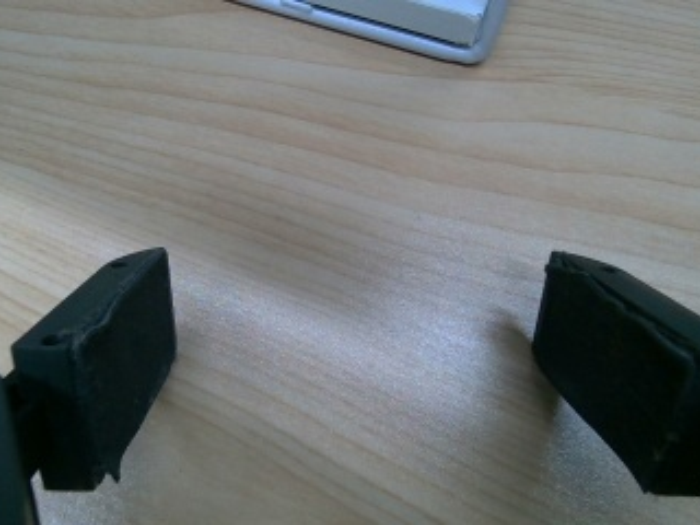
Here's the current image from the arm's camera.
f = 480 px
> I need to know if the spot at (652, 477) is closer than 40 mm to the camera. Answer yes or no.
no
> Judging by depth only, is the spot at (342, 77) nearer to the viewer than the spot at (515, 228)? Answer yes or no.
no
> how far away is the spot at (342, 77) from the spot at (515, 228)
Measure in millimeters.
66
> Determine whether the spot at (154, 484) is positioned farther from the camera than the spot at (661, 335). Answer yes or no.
yes
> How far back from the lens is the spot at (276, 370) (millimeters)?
100
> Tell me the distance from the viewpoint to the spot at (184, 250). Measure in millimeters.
111
